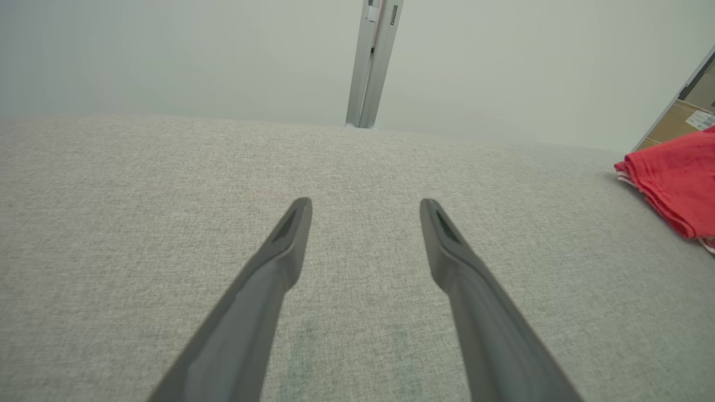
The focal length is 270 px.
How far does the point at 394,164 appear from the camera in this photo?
290 mm

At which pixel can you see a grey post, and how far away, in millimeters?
(371, 61), 598 millimeters

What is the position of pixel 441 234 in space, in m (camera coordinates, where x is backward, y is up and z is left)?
(-0.084, -0.013, -0.026)

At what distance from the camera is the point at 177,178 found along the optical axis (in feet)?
0.705

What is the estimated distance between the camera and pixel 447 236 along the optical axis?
8.4cm

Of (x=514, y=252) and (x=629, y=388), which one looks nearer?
(x=629, y=388)

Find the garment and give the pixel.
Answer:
[676,178]

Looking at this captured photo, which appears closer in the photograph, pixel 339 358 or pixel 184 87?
pixel 339 358

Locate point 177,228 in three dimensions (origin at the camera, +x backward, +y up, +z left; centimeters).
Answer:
(-17.6, -2.4, 11.9)

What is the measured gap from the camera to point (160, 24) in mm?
481

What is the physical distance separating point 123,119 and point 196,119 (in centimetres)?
7.6

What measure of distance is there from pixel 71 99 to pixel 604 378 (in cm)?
87.5

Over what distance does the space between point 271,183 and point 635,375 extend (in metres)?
0.280

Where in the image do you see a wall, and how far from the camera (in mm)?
(224,51), 528 mm

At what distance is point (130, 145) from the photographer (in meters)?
0.245

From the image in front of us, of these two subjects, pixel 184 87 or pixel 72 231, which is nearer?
pixel 72 231

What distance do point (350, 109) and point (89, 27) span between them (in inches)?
20.45

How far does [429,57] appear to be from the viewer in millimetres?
609

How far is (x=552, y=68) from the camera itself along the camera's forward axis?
67.9cm

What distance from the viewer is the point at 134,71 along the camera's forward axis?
0.518 meters
